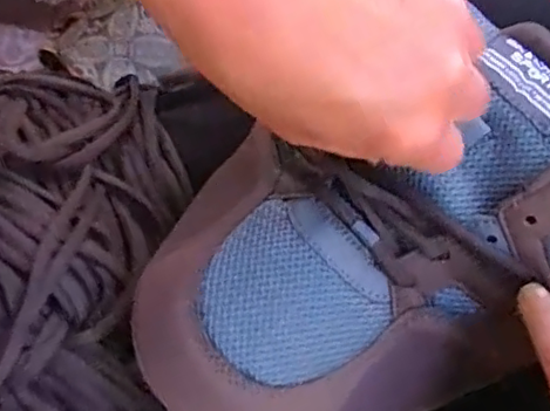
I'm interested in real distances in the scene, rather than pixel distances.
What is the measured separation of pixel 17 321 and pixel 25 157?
71 millimetres

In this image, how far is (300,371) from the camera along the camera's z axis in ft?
0.79

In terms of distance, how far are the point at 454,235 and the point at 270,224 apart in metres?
0.07

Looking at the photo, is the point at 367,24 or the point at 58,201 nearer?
the point at 367,24

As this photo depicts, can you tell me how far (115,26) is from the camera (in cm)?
69.0

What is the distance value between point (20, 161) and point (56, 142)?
18 millimetres

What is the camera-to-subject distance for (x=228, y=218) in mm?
267

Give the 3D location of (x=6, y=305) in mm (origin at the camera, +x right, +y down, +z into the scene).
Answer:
(-104, 38, 286)

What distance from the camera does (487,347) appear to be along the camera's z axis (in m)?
0.26

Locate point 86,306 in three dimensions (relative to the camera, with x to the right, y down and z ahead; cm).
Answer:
(-7.7, 4.0, 29.9)

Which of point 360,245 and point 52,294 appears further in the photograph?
point 52,294

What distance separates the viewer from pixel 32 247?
0.29 metres

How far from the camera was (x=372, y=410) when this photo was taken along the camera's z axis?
26.4 centimetres

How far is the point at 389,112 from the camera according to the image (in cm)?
18.6

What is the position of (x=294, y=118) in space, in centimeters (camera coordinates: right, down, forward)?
(0.6, -2.4, 19.1)

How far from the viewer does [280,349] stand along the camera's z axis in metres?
0.24

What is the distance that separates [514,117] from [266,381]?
128mm

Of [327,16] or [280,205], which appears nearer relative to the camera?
[327,16]

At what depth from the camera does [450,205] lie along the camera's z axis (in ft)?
0.81

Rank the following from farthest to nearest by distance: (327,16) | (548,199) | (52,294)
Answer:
(52,294)
(548,199)
(327,16)

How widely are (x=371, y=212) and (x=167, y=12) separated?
0.12 m

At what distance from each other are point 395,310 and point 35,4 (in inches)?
26.36

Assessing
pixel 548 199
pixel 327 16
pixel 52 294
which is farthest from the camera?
pixel 52 294
